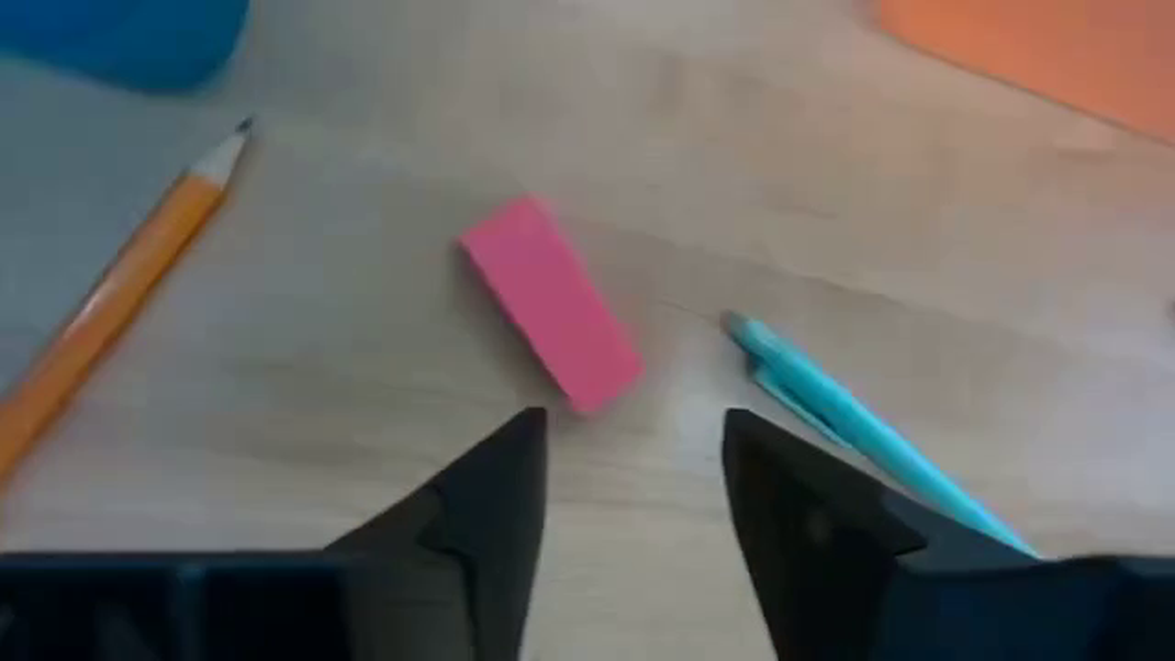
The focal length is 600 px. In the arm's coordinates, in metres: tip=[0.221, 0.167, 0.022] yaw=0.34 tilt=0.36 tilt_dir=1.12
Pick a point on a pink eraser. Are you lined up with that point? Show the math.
Pink eraser: pixel (548, 303)
Where the gripper would land: (599, 403)
Gap right in the image ≈ -0.012 m
Gap up in the image ≈ 0.023 m
Image right, in the arm's axes = (cos(yaw), sin(yaw)) = (cos(0.34), sin(0.34)) = (0.943, 0.333)
Image up, in the arm's axes = (-sin(yaw), cos(yaw)) = (-0.333, 0.943)
Move = gap right * image right + gap up * image up = -0.012 * (0.943, 0.333) + 0.023 * (-0.333, 0.943) = (-0.019, 0.018) m
Goal = tip + move = (0.221, 0.167) + (-0.019, 0.018) = (0.202, 0.185) m
Length of the move = sqrt((-0.019)^2 + 0.018^2) = 0.026 m
Lined up (within 0.02 m)? 0.026 >= 0.02, so no
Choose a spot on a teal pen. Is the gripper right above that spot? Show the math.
Teal pen: pixel (872, 441)
Where the gripper would land: (599, 403)
Gap right in the image ≈ 0.078 m
Gap up in the image ≈ -0.016 m
Image right, in the arm's axes = (cos(yaw), sin(yaw)) = (cos(0.34), sin(0.34)) = (0.943, 0.333)
Image up, in the arm's axes = (-sin(yaw), cos(yaw)) = (-0.333, 0.943)
Move = gap right * image right + gap up * image up = 0.078 * (0.943, 0.333) + (-0.016) * (-0.333, 0.943) = (0.079, 0.011) m
Goal = tip + move = (0.221, 0.167) + (0.079, 0.011) = (0.300, 0.178) m
Length of the move = sqrt(0.079^2 + 0.011^2) = 0.080 m
Lined up (within 0.02 m)? 0.080 >= 0.02, so no
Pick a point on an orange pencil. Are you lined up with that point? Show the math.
Orange pencil: pixel (111, 303)
Where the gripper would land: (599, 403)
Gap right in the image ≈ -0.096 m
Gap up in the image ≈ 0.025 m
Image right, in the arm's axes = (cos(yaw), sin(yaw)) = (cos(0.34), sin(0.34)) = (0.943, 0.333)
Image up, in the arm's axes = (-sin(yaw), cos(yaw)) = (-0.333, 0.943)
Move = gap right * image right + gap up * image up = -0.096 * (0.943, 0.333) + 0.025 * (-0.333, 0.943) = (-0.099, -0.008) m
Goal = tip + move = (0.221, 0.167) + (-0.099, -0.008) = (0.122, 0.159) m
Length of the move = sqrt((-0.099)^2 + (-0.008)^2) = 0.099 m
Lined up (within 0.02 m)? 0.099 >= 0.02, so no
